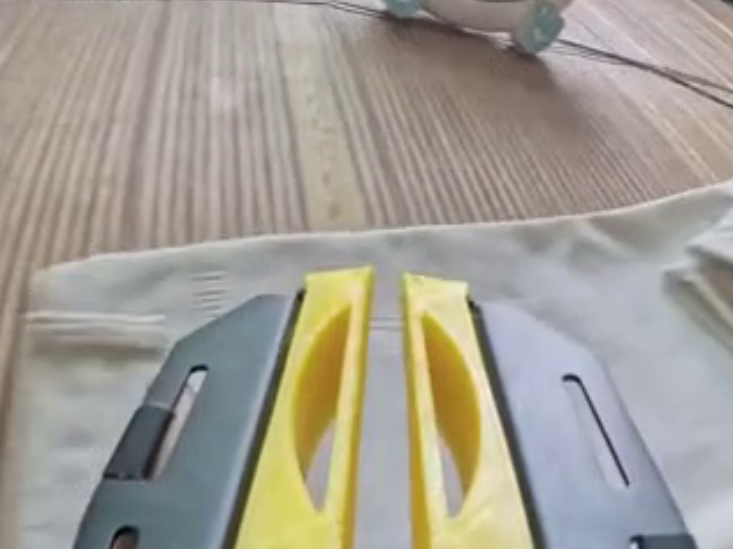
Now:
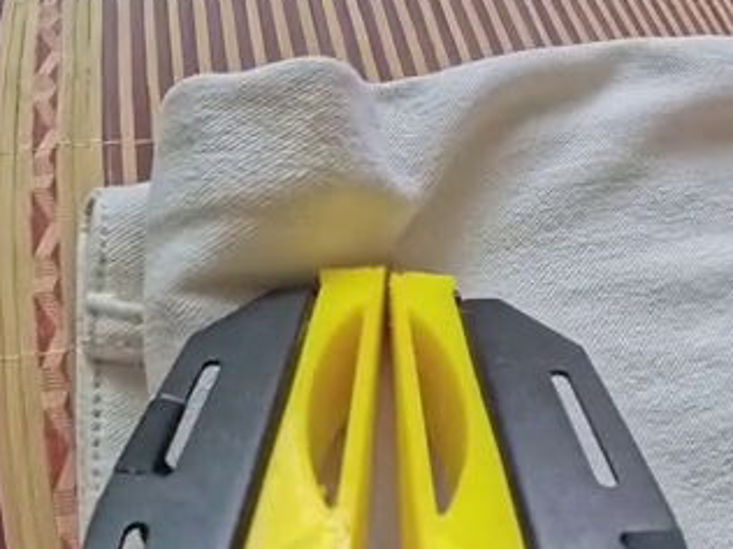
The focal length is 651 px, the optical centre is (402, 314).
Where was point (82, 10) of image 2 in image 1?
[347, 195]
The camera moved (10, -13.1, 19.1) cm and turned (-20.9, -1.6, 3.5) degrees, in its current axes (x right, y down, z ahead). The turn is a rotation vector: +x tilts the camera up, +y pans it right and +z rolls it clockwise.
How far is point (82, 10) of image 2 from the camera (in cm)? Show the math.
Same point in image 1: (347, 195)
Lens distortion: too large to triangulate
Depth by eye ≈ 24.8 cm
